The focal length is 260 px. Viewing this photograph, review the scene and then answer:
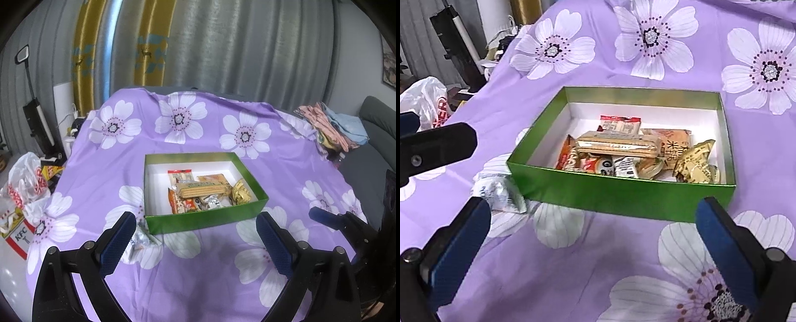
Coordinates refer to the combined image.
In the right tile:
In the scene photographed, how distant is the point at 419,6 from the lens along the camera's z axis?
1.349 meters

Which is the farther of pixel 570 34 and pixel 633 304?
pixel 570 34

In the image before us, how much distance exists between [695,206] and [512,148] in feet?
1.021

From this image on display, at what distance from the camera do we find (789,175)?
1.004 ft

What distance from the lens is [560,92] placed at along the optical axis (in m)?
0.434

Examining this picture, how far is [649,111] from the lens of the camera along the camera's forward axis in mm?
431

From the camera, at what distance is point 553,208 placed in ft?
1.117

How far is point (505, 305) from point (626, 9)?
2.027 ft

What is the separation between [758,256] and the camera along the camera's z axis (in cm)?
7.2

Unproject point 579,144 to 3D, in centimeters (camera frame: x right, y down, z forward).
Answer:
(-2.4, -2.1, 33.0)

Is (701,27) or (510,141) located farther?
(701,27)

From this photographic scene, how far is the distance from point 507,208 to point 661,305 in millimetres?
223

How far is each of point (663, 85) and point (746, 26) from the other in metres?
0.242

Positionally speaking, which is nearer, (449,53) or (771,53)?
(771,53)

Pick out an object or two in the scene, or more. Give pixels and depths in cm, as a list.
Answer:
- box (620, 191): 28.6 cm

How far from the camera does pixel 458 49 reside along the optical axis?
1.200 m

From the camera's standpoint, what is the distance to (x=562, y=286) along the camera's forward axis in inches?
10.08

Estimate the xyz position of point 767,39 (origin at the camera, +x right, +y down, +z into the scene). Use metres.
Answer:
(0.377, -0.252, 0.440)
